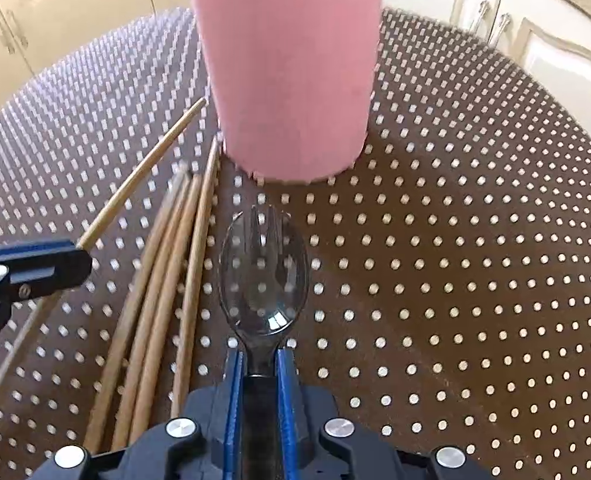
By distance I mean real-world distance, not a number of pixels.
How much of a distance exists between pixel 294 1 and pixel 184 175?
0.115 metres

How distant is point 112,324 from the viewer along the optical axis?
0.139 m

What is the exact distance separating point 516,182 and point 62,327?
0.260 metres

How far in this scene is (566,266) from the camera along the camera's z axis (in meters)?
0.159

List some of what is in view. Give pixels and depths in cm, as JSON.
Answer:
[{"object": "pink cup", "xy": [287, 66], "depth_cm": 11.8}, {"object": "dark translucent spork", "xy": [262, 271], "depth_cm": 12.8}, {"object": "round table", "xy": [492, 283], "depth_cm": 15.4}]

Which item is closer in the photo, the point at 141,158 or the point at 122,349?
the point at 122,349

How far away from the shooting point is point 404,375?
0.132m

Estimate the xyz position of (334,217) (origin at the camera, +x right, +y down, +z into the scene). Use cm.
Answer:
(1.9, -1.1, 17.2)

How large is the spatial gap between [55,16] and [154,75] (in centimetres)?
90.4

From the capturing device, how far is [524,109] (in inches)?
9.08

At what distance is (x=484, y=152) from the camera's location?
20.2 centimetres

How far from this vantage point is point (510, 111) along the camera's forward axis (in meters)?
0.228

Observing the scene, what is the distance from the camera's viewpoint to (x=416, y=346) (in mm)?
139

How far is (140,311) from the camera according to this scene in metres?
0.144

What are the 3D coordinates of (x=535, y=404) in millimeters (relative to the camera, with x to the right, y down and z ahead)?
(110, 70, 123)

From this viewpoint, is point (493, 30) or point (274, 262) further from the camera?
point (493, 30)

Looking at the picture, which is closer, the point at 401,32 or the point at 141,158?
the point at 141,158

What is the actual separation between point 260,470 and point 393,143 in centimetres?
17.7
